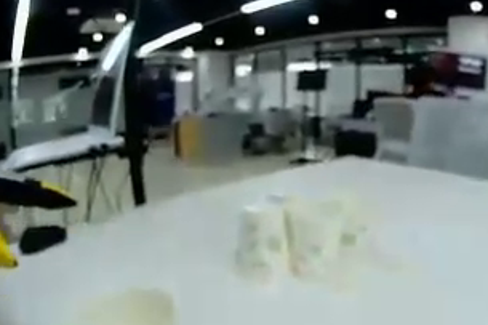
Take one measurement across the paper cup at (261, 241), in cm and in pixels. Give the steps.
Physical size ≈ 6.1 cm
Endpoints: (237, 241), (287, 241)
Size in pixels = 287 - 237 = 50 px
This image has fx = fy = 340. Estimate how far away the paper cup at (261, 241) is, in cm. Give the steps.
Depth = focal length * physical size / size in pixels = 340 * 6.1 / 50 = 41.5 cm
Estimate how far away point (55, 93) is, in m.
4.932
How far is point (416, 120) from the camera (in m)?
1.145
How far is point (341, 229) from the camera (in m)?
0.417
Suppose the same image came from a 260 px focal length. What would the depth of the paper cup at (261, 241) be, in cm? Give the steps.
Depth = focal length * physical size / size in pixels = 260 * 6.1 / 50 = 31.7 cm
